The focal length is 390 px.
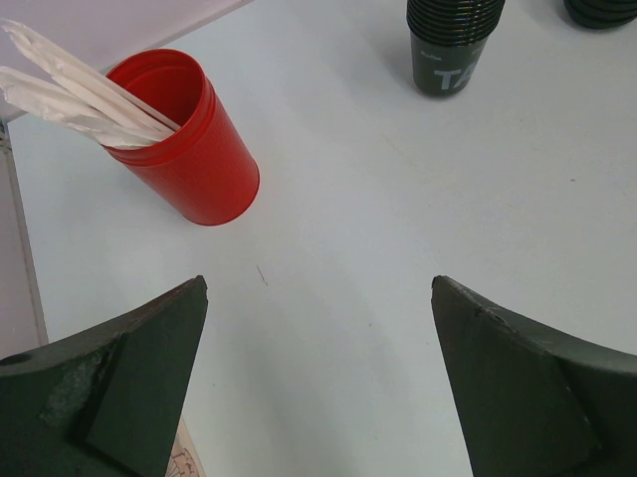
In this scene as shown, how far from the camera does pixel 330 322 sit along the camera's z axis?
1.277ft

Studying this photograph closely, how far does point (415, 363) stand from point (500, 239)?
0.151 metres

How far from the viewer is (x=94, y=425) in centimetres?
7.7

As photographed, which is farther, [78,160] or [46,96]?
[78,160]

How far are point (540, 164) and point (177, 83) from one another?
382 mm

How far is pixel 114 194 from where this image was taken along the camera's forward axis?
48.3cm

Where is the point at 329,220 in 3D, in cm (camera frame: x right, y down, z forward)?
(0.9, -2.4, 42.8)

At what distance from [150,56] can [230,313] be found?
257 millimetres

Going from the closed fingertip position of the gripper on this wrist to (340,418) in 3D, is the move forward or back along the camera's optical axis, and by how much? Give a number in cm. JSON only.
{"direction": "forward", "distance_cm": 20.8}

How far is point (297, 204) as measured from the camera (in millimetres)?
441

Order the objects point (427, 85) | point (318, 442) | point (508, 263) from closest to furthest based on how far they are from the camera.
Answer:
point (318, 442) → point (508, 263) → point (427, 85)

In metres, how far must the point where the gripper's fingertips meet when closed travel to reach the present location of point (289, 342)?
0.255

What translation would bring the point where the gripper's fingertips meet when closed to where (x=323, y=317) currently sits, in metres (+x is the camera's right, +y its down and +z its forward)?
(0.004, 0.059, 0.243)

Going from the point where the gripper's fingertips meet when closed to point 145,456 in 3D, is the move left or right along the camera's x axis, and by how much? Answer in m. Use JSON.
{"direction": "left", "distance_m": 0.043}

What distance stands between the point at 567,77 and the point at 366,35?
0.249 metres

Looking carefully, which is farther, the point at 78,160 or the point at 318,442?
the point at 78,160

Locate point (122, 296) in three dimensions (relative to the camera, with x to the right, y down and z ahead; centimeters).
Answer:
(-22.3, 6.2, 43.3)

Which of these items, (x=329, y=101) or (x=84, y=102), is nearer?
(x=84, y=102)

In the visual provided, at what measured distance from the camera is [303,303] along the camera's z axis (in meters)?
0.400

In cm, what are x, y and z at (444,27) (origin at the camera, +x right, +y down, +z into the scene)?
(11.3, -19.7, 35.5)

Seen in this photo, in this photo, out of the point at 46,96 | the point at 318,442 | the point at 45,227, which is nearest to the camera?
the point at 46,96

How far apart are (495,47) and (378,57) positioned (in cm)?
14.2

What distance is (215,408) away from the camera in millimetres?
377

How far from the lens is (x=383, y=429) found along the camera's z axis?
13.74 inches

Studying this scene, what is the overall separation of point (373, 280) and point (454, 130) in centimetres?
19.9

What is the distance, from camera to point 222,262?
42.9 cm

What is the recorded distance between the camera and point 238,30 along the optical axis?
0.549 metres
